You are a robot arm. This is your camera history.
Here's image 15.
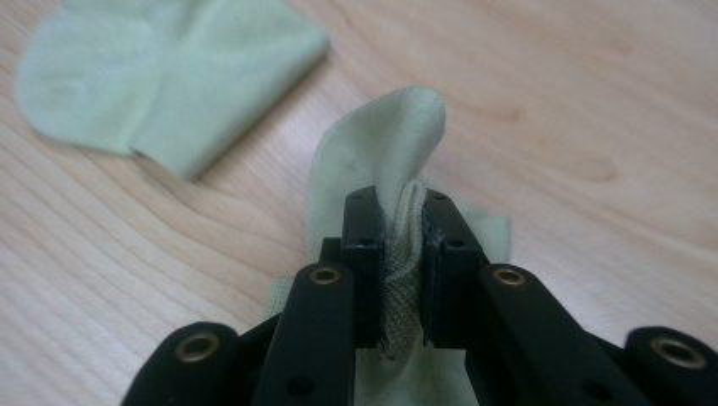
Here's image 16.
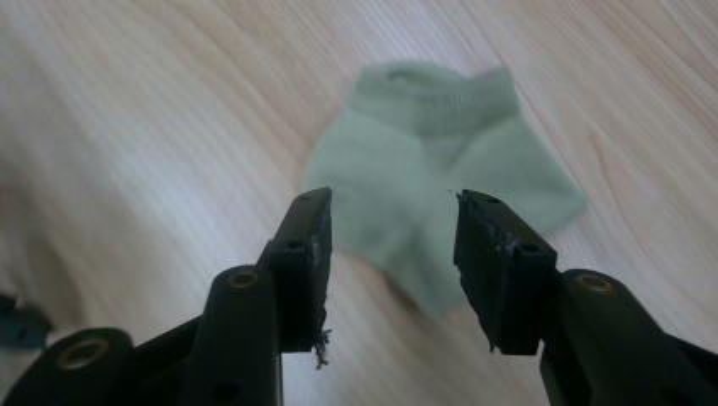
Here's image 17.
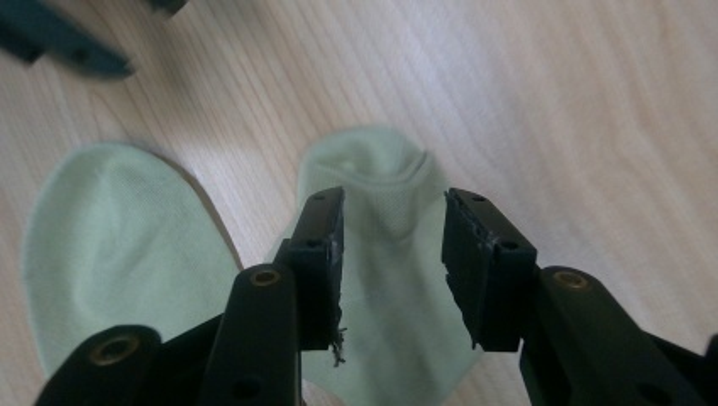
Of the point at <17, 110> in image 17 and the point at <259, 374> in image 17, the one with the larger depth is the point at <17, 110> in image 17.
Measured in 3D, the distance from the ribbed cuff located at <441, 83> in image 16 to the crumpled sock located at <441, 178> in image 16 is 1.6 inches.
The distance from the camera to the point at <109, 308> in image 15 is 4.5 inches.
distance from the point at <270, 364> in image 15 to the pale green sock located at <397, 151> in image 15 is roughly 2.3 inches
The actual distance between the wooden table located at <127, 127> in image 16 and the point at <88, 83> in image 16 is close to 1.1 inches.
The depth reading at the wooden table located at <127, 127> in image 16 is 6.5 inches.
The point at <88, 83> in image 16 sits 6.6 inches from the camera.
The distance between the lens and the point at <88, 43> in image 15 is 5.4 inches.
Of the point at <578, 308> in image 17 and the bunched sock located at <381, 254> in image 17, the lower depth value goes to the point at <578, 308> in image 17.
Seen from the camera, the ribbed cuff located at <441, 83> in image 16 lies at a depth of 6.0 inches.
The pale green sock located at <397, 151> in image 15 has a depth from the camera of 3.7 inches.
